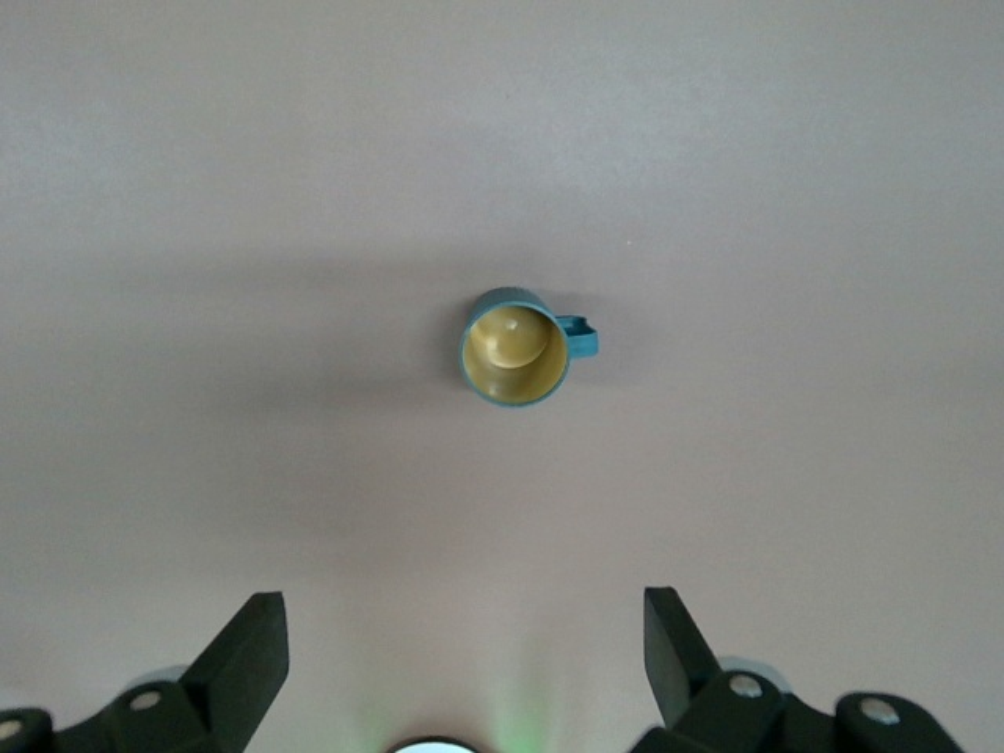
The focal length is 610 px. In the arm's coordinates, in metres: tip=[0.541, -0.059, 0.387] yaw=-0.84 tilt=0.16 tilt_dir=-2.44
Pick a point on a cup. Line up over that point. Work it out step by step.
Cup: at (518, 349)
Spot straight below the gripper: (490, 327)
Gap right in the image ≈ 0.024 m
Gap up in the image ≈ -0.020 m
Image right, in the arm's axes = (cos(yaw), sin(yaw)) = (cos(-0.84), sin(-0.84)) = (0.667, -0.745)
Image up, in the arm's axes = (-sin(yaw), cos(yaw)) = (0.745, 0.667)
Move = gap right × image right + gap up × image up = 0.024 × (0.667, -0.745) + (-0.020) × (0.745, 0.667) = (0.001, -0.031) m
New position = tip + move = (0.541, -0.059) + (0.001, -0.031) = (0.542, -0.090) m
Length of the move = √(0.001² + (-0.031)²) = 0.031 m
Lined up before the move (within 0.02 m)? 0.031 ≥ 0.02, so no
